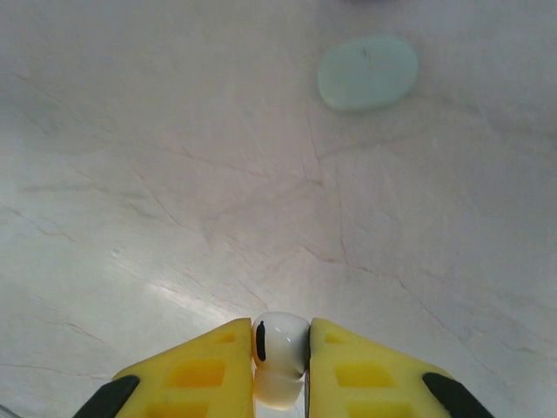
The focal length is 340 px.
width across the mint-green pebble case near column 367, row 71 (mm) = 42
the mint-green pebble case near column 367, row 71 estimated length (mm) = 60
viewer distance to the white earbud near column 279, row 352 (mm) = 79
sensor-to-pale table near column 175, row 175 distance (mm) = 249
